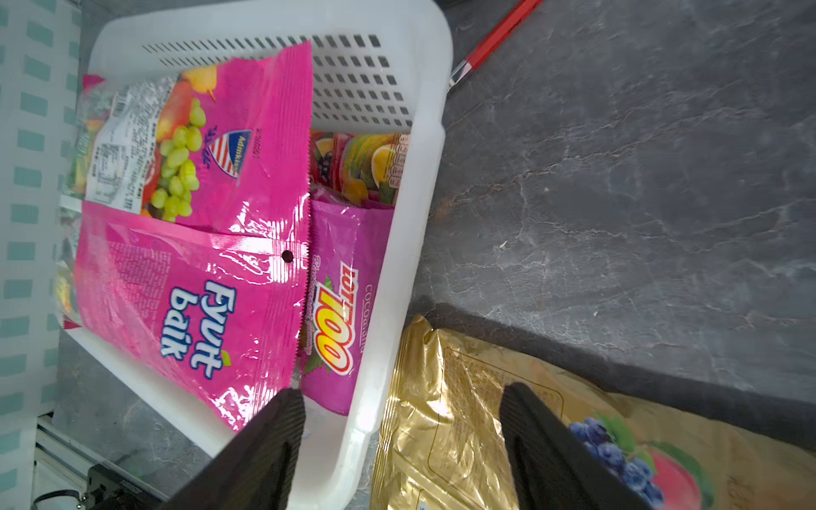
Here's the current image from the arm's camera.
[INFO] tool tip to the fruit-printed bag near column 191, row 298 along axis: 86 millimetres
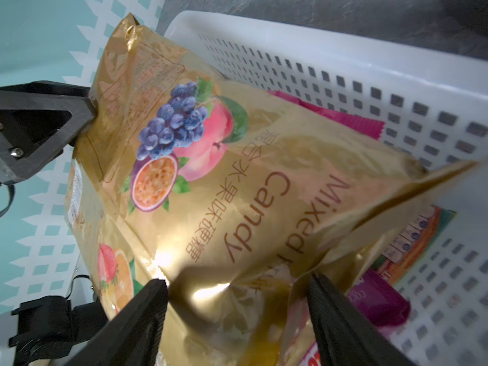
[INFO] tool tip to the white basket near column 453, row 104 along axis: 26 millimetres
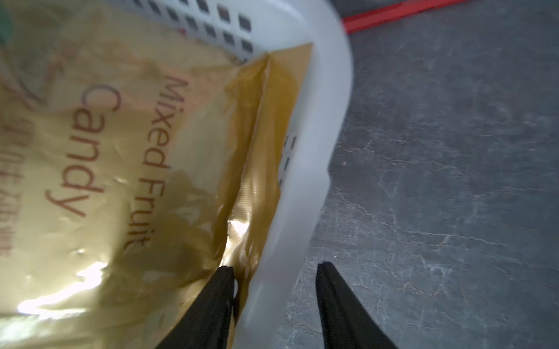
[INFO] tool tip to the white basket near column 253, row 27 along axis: 48 millimetres
